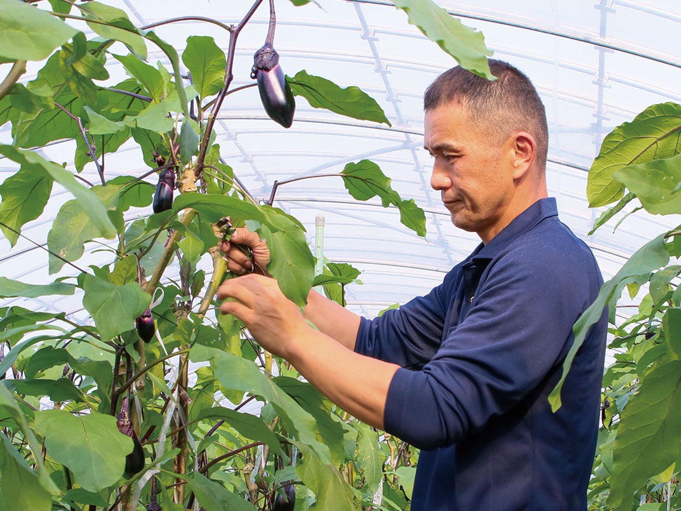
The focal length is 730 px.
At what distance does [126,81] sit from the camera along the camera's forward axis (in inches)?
49.7

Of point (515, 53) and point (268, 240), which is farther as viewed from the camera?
point (515, 53)

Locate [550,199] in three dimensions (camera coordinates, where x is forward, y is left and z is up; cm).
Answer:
(142, -41, 11)

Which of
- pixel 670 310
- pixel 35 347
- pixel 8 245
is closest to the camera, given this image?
pixel 670 310

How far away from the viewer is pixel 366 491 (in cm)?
251

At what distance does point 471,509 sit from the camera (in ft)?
3.78

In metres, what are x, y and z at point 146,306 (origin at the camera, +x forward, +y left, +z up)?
(0.86, 0.23, -0.06)

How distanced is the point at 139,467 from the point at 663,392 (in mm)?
631

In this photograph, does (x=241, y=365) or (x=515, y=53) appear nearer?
(x=241, y=365)

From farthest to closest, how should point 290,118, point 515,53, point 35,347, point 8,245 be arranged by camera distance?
point 8,245, point 515,53, point 35,347, point 290,118

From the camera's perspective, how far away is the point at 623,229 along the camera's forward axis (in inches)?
307

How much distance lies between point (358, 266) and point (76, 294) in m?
3.96

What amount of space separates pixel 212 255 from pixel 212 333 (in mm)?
119

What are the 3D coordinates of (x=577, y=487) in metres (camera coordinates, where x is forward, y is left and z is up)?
(1.19, -0.39, -0.38)

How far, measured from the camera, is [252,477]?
1430 millimetres

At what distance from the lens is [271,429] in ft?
4.49

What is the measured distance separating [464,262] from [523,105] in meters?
0.32

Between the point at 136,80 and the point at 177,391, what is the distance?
0.54m

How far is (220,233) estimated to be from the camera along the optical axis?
108 centimetres

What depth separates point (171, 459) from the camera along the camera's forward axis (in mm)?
1114

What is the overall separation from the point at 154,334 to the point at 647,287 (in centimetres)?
814

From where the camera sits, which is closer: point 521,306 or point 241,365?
point 241,365

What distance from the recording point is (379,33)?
228 inches
